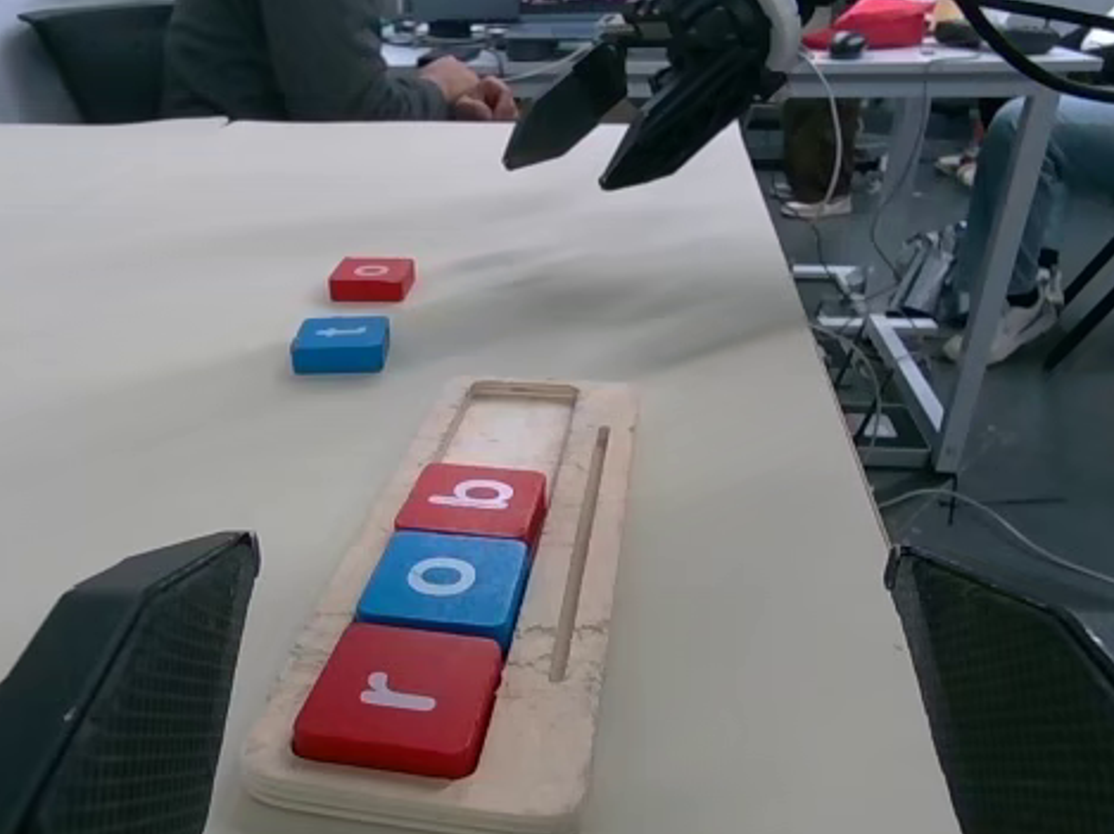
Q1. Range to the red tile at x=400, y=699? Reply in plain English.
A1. About 15.6 cm.

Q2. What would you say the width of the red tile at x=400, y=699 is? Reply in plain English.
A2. About 3.0 cm across.

